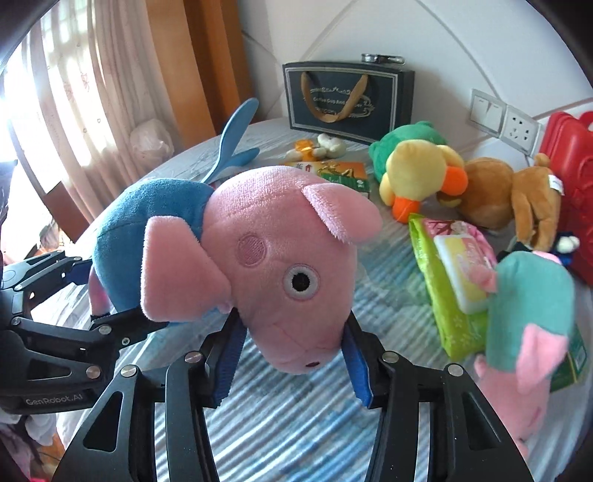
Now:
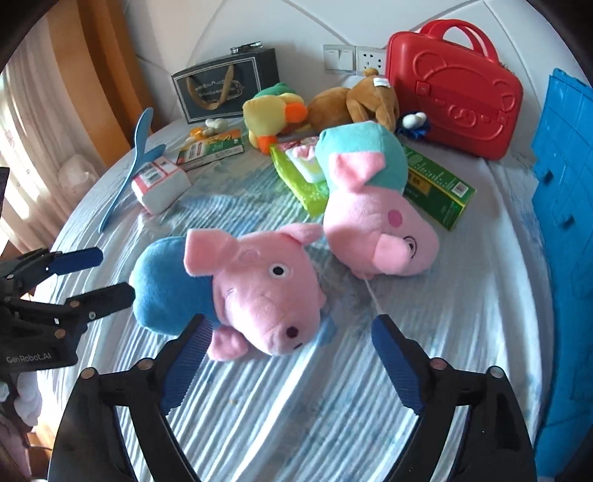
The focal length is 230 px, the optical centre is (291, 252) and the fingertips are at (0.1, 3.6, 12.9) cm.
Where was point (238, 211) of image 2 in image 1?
[353, 309]
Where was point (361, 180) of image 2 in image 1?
[541, 378]
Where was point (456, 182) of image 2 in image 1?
[579, 347]
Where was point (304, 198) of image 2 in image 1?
[453, 340]
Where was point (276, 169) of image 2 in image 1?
[416, 261]
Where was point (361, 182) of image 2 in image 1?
[540, 380]
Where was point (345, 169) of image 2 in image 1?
[535, 357]
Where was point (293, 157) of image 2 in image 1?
[447, 257]
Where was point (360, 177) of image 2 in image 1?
[542, 373]
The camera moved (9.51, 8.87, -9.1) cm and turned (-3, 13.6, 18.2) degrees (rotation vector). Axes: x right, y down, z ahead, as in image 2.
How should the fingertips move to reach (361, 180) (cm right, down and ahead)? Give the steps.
In image 1: (541, 378)
Lens distortion: too large to triangulate
Depth by eye ≈ 18.7 cm
Right of the camera ≈ 6.1 cm
Down from the camera ≈ -6.3 cm
Offset = (right, down, depth) − fingertips = (6.1, -6.3, 18.7) − (0.1, 3.6, 12.9) = (6.0, -9.9, 5.8) cm
Between the fingers? no
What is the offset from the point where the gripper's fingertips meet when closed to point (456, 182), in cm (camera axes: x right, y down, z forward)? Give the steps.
In image 1: (579, 347)
Lens distortion: too large to triangulate
Depth by eye ≈ 23.1 cm
Right of the camera ≈ 21.4 cm
Down from the camera ≈ -9.1 cm
Offset = (right, down, depth) − fingertips = (21.4, -9.1, 23.1) − (0.1, 3.6, 12.9) = (21.3, -12.7, 10.2) cm
Between the fingers? no
